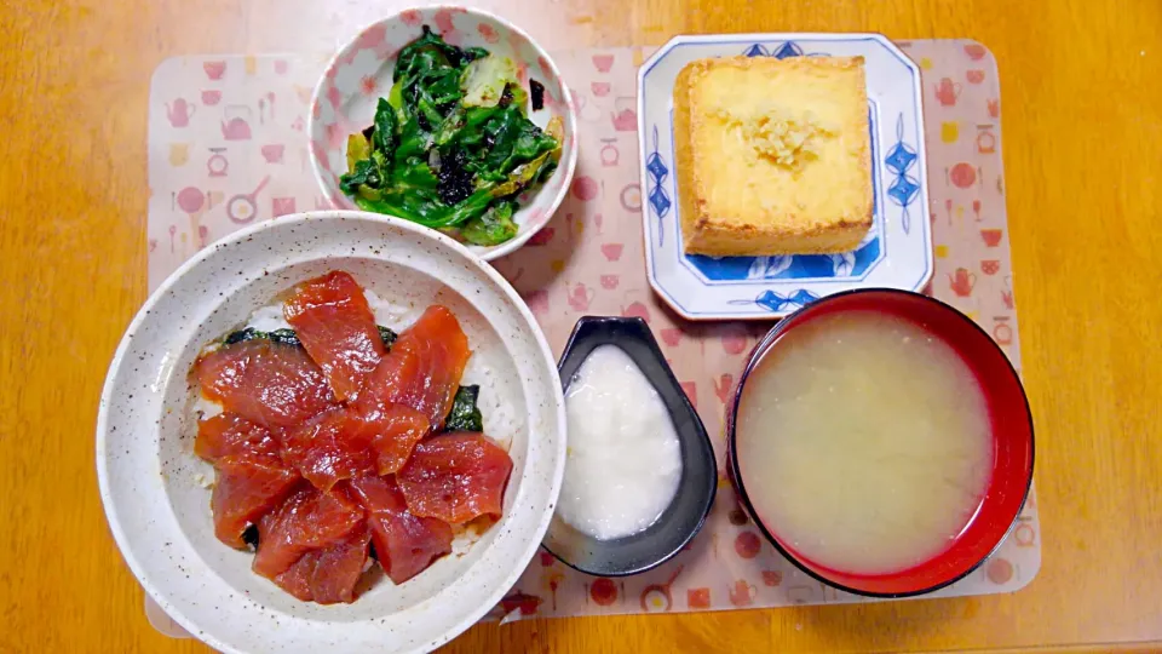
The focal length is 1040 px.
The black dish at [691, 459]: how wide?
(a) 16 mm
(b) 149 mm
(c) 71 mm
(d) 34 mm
c
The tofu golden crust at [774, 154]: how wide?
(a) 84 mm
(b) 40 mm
a
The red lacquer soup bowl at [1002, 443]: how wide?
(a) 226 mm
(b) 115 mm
b
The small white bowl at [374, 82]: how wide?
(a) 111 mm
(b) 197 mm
a
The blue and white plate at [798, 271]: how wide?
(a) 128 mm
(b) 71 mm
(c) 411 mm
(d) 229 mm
a
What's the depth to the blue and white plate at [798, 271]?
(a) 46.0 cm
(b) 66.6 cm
a
